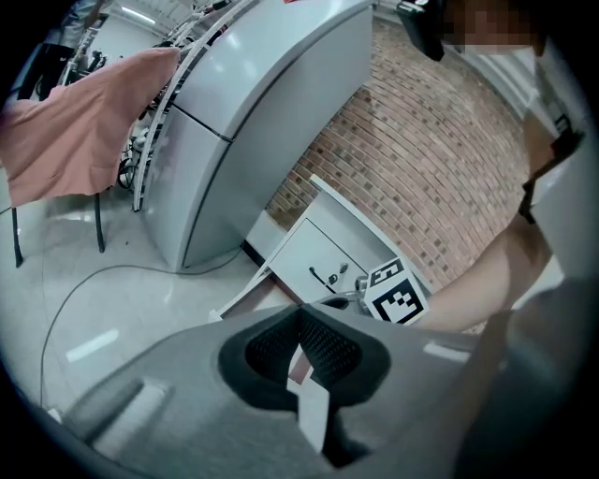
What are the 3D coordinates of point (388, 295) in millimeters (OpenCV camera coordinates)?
(99, 65, 136)

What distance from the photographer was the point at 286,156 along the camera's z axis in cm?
69.7

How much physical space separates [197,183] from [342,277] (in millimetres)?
533

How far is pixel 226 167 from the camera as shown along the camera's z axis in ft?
1.439

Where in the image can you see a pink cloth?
[85, 132]

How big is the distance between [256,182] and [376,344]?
2.455ft

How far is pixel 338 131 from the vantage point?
2.513 ft

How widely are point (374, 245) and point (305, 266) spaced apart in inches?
7.31

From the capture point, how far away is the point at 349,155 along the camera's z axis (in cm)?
77.9

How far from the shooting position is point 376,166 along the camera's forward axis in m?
0.738

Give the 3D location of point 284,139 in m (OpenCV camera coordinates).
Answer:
(-0.076, -0.449, 0.569)

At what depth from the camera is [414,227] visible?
72.7 centimetres

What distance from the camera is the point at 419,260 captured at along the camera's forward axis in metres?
0.744

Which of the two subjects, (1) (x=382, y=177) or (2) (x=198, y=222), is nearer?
(2) (x=198, y=222)

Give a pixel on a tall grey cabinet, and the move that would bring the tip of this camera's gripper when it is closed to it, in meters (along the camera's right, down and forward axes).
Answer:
[254,123], offset (-0.162, -0.433, 0.268)

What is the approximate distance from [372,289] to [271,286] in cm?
47.8

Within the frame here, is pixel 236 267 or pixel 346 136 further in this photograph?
pixel 236 267

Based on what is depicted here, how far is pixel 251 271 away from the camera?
1.011m
